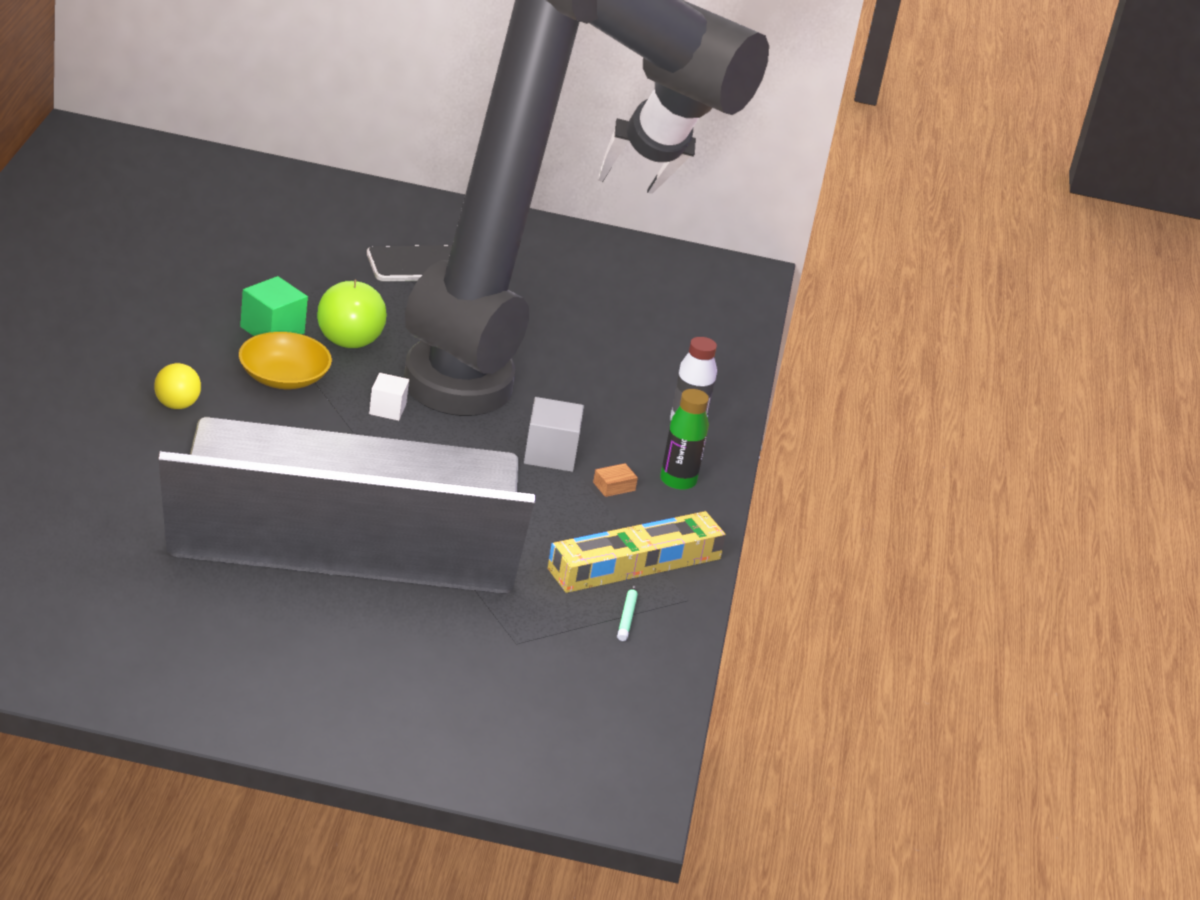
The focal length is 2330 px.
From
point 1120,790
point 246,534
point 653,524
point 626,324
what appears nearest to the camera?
point 246,534

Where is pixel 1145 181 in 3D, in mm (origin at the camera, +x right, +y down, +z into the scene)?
(1231, -606, 5254)

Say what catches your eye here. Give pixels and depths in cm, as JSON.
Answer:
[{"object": "block", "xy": [389, 396], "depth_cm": 262.3}, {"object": "pen", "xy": [627, 614], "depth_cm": 239.4}]

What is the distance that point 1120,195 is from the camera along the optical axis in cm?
528.3

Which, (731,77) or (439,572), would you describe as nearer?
(439,572)

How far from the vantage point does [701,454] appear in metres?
2.595

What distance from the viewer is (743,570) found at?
395.5 centimetres

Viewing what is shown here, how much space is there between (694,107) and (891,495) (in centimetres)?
171.3

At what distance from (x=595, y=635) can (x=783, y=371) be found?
7.142 ft

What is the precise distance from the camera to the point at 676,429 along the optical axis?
2.571 metres

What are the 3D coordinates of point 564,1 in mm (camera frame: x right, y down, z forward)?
(-37, -471, 2445)

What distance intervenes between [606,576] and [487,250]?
15.92 inches

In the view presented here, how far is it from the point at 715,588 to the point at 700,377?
11.91 inches

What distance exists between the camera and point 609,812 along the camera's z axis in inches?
85.31

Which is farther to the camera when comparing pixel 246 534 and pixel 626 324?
pixel 626 324

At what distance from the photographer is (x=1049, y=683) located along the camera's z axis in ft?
12.548

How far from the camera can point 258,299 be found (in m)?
2.705

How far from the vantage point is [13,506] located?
241.0 centimetres
